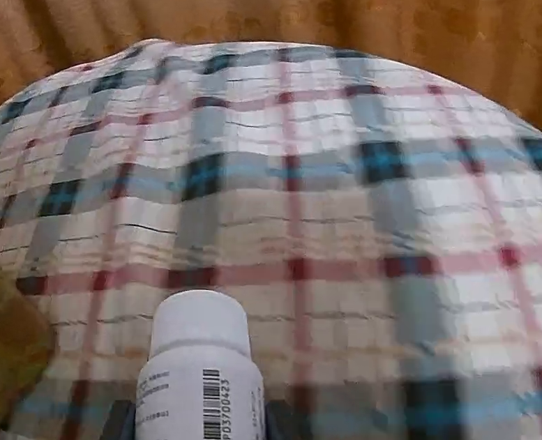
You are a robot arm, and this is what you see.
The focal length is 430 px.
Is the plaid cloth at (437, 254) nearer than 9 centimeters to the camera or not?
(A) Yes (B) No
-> (B)
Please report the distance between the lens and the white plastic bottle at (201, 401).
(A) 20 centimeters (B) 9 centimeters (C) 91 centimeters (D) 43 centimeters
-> (B)
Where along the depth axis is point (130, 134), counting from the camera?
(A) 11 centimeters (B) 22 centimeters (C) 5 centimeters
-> (B)
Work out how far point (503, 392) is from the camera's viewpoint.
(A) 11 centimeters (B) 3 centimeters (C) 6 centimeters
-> (A)
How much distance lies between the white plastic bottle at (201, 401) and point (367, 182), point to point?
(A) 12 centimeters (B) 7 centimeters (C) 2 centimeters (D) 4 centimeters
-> (A)
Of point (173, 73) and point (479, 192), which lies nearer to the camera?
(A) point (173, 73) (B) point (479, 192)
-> (B)
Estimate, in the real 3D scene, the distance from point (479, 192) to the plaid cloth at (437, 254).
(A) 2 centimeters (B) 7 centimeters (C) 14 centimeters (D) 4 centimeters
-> (D)
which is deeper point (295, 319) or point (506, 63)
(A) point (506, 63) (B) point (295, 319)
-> (A)
